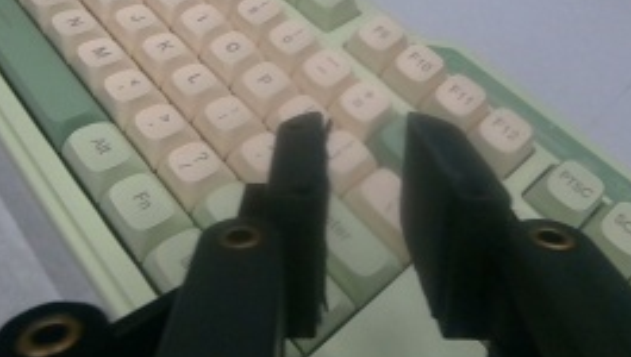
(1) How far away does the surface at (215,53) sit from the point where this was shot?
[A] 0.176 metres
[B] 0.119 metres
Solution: A
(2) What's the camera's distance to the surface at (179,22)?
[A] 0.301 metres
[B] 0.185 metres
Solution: B
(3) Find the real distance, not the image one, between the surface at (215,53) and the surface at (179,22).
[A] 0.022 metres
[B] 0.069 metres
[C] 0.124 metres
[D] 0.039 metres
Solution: A
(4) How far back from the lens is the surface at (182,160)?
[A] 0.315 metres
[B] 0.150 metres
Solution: B
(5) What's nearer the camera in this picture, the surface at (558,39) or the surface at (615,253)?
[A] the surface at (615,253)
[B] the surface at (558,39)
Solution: A
